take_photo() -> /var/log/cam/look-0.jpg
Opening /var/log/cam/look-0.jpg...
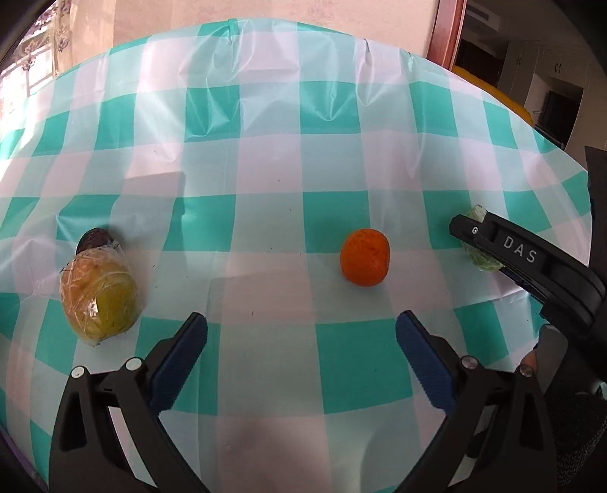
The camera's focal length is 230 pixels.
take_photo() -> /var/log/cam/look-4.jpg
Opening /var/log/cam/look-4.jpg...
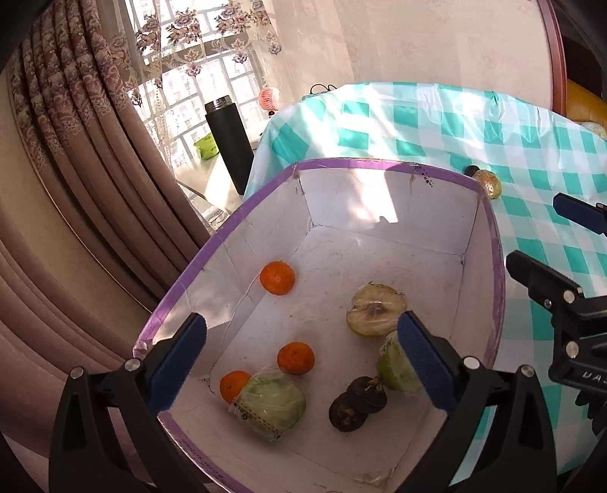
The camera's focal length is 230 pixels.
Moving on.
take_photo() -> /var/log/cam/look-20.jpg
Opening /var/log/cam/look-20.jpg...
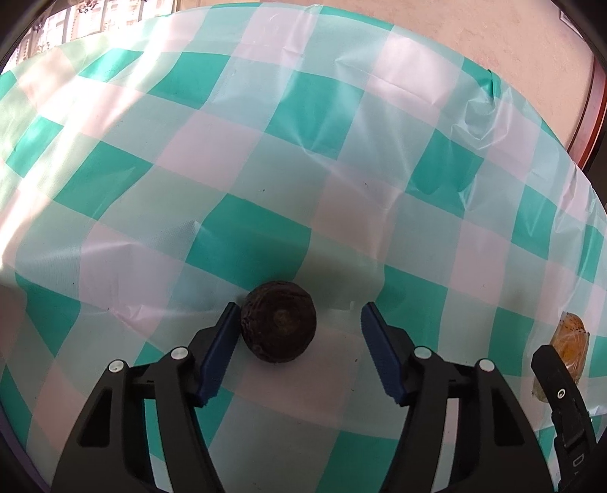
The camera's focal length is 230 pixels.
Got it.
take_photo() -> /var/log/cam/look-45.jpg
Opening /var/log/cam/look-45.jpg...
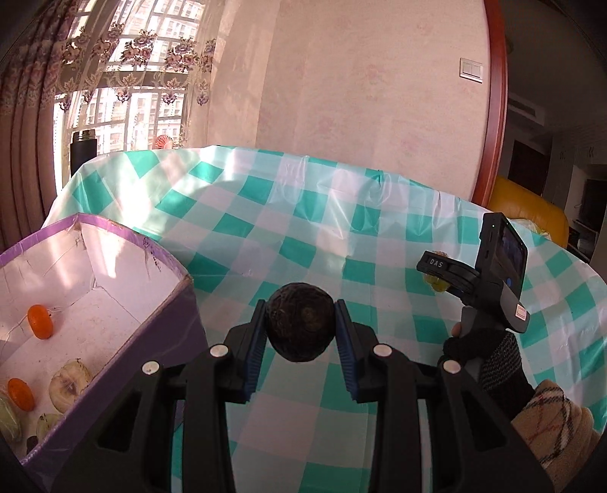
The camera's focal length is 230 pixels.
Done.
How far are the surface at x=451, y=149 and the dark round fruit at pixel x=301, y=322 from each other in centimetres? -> approx 83.4 centimetres
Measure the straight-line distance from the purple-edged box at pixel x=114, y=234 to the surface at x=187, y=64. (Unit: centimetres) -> Estimated: 105.8 centimetres.
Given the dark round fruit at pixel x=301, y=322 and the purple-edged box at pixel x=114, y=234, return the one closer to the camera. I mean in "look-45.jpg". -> The dark round fruit is in front.
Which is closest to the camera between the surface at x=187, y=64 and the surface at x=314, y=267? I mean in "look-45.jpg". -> The closer one is the surface at x=314, y=267.
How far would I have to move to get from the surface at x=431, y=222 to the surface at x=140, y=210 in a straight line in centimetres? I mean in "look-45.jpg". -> roughly 52.9 centimetres
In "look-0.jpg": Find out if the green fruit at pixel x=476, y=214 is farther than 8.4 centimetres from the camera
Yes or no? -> Yes
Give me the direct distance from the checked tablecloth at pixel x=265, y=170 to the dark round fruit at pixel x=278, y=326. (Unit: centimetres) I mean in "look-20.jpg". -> It's about 10.0 centimetres.
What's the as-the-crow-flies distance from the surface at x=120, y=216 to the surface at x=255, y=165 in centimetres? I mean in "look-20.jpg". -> Roughly 9.1 centimetres in a straight line.
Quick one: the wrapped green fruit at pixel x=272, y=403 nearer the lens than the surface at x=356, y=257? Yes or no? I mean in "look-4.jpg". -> Yes
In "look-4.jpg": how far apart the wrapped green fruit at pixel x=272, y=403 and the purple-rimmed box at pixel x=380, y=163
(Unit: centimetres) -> Around 28.3 centimetres, point to point.
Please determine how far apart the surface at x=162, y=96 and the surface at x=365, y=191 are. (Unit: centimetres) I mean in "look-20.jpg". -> It comes to 18.2 centimetres.
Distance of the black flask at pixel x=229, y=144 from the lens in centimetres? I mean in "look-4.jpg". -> Roughly 41.6 centimetres from the viewpoint.
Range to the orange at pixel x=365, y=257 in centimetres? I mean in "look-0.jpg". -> The orange at pixel x=365, y=257 sits about 14.3 centimetres away.
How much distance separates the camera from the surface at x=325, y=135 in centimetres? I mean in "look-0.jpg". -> Depth: 19.8 centimetres.
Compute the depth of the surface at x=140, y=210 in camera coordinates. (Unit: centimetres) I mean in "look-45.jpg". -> Somewhere near 30.5 centimetres.
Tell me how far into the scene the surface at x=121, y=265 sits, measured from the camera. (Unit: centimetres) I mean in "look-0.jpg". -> Its depth is about 11.5 centimetres.
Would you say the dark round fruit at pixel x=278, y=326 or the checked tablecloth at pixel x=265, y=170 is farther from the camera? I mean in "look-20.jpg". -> The checked tablecloth is further.
